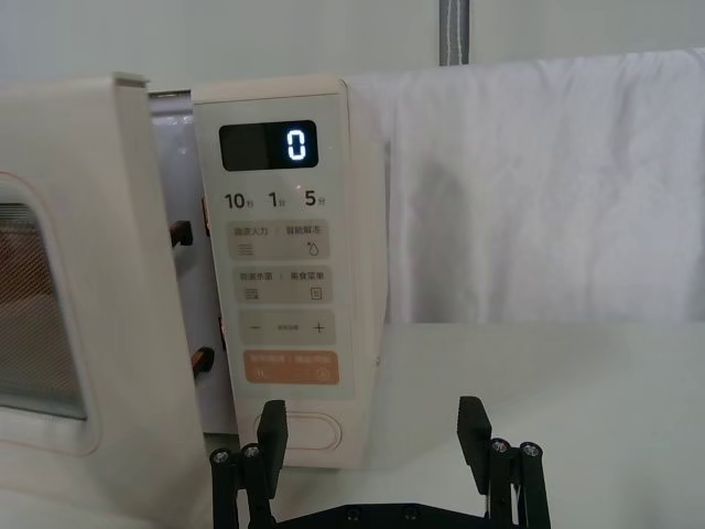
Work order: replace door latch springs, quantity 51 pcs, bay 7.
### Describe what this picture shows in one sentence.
A cream-coloured microwave with its door open stands on a white surface in front of a white cloth, with a black two-fingered gripper at the bottom of the view.

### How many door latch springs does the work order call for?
51 pcs

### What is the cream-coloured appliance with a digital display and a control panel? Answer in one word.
Microwave

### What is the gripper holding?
Nothing, it's open and empty.

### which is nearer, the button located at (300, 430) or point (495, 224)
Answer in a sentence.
That would be the button located at (300, 430).

